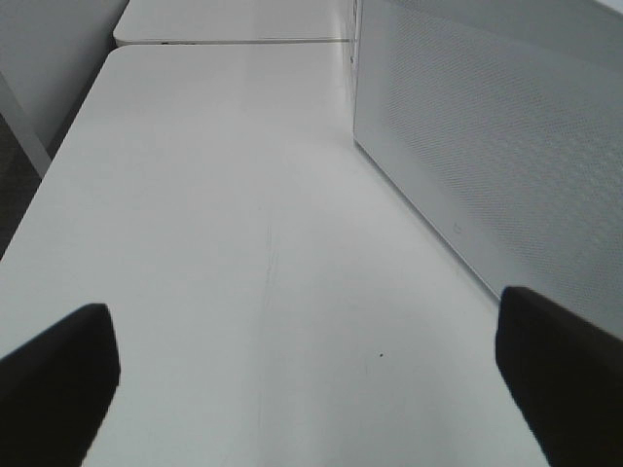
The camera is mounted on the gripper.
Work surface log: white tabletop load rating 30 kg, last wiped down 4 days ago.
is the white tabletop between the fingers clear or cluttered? clear, just a tiny dark speck
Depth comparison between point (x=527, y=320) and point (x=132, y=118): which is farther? point (x=132, y=118)
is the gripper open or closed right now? open
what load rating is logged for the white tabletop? The white tabletop is rated for 30 kg.
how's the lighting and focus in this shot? Lighting is soft and even, and the white surface is reasonably sharp.
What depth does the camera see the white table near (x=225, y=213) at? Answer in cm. 48.8 cm
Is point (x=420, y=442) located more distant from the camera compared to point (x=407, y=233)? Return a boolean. false
